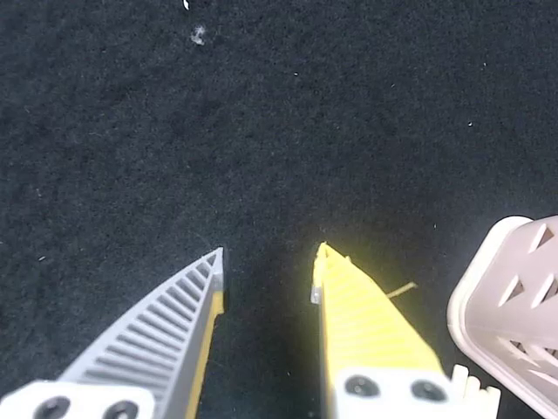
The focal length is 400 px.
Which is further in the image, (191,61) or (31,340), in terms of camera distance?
(191,61)

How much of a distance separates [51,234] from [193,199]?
0.188 feet

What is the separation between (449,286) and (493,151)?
7.3 cm

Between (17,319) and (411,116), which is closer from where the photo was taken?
(17,319)

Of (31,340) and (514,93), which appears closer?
(31,340)

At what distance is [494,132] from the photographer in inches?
7.88

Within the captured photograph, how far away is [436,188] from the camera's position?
18.9 cm

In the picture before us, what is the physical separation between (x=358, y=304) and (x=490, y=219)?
4.54 inches

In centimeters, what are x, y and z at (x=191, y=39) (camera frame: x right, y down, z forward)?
(-3.7, -7.8, 18.8)

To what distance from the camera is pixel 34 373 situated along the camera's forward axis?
149 millimetres

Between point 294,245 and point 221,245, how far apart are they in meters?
0.031

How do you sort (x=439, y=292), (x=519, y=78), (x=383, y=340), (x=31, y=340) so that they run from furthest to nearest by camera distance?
(x=519, y=78) > (x=439, y=292) > (x=31, y=340) > (x=383, y=340)

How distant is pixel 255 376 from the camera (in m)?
0.160

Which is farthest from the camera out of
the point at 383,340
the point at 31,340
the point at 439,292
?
the point at 439,292

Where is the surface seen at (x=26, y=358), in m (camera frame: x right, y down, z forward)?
(-0.091, 0.058, 0.150)

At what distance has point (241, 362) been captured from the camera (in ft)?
0.525

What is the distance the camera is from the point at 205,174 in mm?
175

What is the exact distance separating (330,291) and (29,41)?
0.169 meters

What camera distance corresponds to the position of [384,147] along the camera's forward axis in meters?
0.190

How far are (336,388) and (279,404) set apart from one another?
0.093 metres

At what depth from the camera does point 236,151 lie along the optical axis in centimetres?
17.9

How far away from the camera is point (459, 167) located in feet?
0.633

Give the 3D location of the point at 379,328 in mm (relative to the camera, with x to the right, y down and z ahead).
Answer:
(27, 31, 99)
